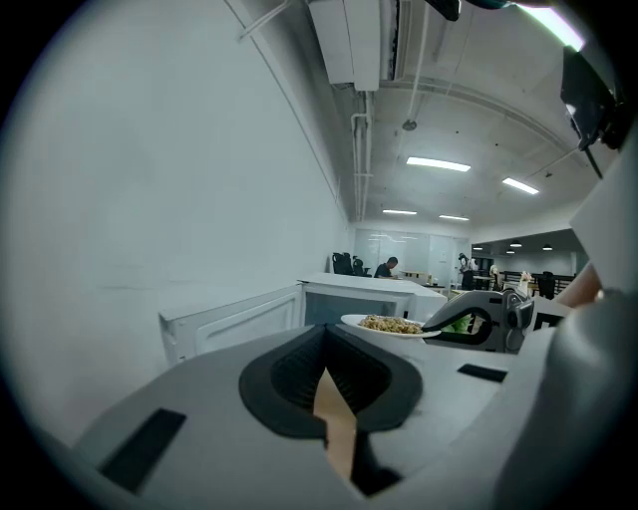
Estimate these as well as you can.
### For this image, is the plate near [384, 325] less than 0.3 ft away from the camera?
A. Yes
B. No
B

### Need to know the nearer one: point [398, 167] or point [403, 194].
A. point [398, 167]
B. point [403, 194]
A

### Which has the larger depth value, point [306, 248] or point [329, 268]?
A. point [306, 248]
B. point [329, 268]
B

### State how much farther from the camera point [450, 280] is than point [340, 171].
A. 8.7 ft
B. 1.4 ft
C. 2.6 ft
D. 4.7 ft
D

### I'd like the distance from the camera to point [358, 215].
A. 17.2 ft
B. 36.3 ft
C. 8.2 ft
A

### Estimate, in the real 3D scene, the distance from point [329, 268] to the plate near [384, 325].
A. 5.5 ft
B. 8.3 ft
B

